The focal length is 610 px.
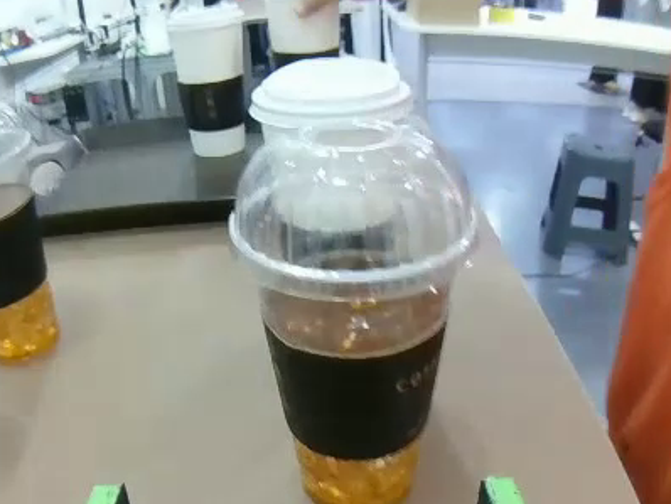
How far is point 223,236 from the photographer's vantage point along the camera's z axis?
21.11 inches

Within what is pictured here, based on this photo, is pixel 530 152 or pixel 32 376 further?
pixel 530 152

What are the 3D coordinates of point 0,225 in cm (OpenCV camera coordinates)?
(-20.3, -2.1, 33.6)

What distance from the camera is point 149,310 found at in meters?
0.438

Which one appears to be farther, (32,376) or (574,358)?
(574,358)

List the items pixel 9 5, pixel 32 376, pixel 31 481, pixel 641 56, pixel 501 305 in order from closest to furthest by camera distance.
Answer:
1. pixel 31 481
2. pixel 32 376
3. pixel 501 305
4. pixel 641 56
5. pixel 9 5

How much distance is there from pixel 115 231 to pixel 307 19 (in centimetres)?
30.1

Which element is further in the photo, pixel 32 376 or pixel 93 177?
pixel 93 177

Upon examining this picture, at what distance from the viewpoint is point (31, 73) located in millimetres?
2300

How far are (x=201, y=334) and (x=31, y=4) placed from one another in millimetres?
2389

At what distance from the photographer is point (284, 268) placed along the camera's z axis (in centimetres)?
19.5

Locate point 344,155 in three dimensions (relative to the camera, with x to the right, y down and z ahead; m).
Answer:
(0.003, -0.032, 0.200)

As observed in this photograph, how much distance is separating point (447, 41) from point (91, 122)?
140.3cm

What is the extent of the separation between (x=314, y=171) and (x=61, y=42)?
7.987 ft

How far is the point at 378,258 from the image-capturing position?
194 mm

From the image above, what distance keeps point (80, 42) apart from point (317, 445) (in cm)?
251.8

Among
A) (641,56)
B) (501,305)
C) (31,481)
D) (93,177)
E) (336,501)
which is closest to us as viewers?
(336,501)

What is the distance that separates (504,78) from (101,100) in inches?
122.35

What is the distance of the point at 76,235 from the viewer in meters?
0.555

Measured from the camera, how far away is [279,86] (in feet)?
1.073

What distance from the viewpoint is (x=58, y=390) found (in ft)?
1.186

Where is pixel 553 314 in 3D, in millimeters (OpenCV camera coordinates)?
(725, 194, 1936)

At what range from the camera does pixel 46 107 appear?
258.4 cm
